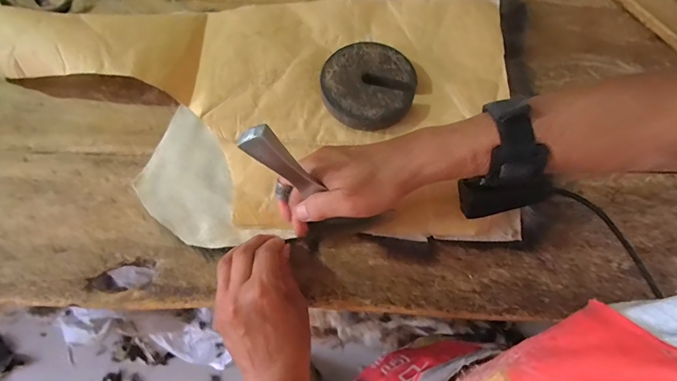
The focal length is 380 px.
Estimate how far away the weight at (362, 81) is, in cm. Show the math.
Edge pixels: (320, 86), (417, 86)
Actual size: about 10.2 cm
Size in the image = 417 - 320 = 97 px
Depth = focal length * actual size / size in the image = 380 * 10.2 / 97 = 40.0 cm
